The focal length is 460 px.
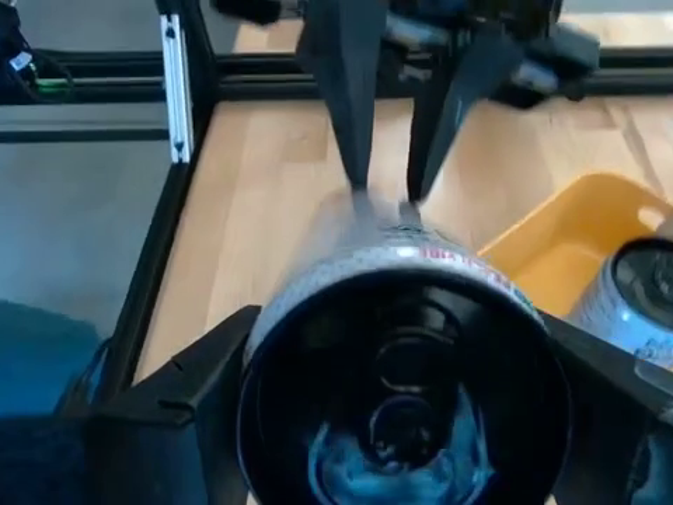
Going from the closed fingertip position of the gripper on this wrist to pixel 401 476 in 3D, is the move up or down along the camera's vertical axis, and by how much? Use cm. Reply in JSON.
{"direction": "down", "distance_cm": 1.9}

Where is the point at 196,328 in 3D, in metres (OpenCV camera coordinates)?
(-0.119, 0.065, 0.395)

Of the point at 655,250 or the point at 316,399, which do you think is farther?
the point at 655,250

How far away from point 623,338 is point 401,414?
0.633 feet

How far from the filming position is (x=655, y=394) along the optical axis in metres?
0.067

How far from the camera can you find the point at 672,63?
575mm

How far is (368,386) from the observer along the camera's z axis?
0.249 ft

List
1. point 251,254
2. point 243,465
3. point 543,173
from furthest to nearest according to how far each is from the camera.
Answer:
point 543,173
point 251,254
point 243,465

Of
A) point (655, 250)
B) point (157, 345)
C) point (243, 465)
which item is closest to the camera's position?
point (243, 465)

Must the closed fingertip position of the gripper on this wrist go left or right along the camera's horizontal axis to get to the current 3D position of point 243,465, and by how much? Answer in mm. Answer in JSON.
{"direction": "left", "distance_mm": 29}

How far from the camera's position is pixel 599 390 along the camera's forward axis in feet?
0.256

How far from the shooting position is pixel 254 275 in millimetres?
426

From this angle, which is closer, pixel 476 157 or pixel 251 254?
pixel 251 254

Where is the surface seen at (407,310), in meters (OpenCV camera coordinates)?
(0.012, 0.010, 0.078)

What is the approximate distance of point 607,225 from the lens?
1.243ft

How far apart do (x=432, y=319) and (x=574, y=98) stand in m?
0.595

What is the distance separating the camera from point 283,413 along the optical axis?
0.077m

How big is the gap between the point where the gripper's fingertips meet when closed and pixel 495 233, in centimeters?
36.6

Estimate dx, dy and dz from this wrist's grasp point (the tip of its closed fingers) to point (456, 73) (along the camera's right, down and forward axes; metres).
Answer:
(0.036, -0.093, 0.081)

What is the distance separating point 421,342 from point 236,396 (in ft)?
0.114

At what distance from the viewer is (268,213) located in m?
0.472

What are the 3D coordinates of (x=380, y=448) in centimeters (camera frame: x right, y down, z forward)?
(0.7, 3.2, 7.5)

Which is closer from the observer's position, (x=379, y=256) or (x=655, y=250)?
(x=379, y=256)

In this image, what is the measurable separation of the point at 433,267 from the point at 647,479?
4.6cm

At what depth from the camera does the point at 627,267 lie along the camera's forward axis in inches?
8.88

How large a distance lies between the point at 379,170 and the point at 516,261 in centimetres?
18.6
